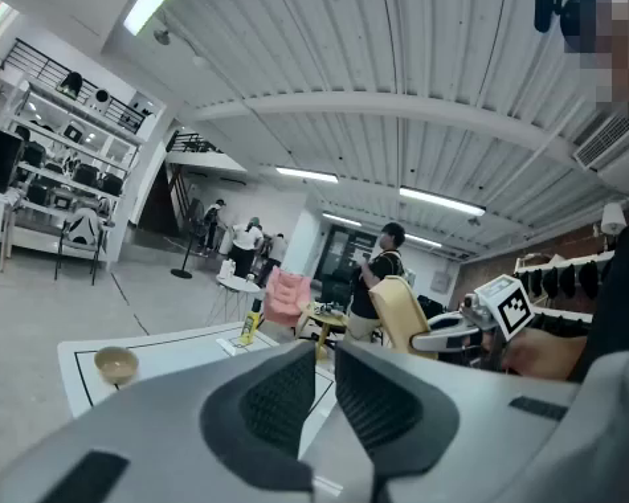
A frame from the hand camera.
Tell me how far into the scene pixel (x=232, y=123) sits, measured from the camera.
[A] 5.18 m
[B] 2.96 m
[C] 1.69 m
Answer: [B]
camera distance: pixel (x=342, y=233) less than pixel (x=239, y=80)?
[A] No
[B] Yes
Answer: [A]
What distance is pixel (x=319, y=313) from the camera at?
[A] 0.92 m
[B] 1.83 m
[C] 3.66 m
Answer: [B]
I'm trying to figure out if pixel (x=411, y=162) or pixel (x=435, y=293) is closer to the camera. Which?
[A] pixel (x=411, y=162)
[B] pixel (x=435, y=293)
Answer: [A]
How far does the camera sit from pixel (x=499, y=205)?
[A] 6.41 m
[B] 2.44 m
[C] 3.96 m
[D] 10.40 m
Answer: [B]
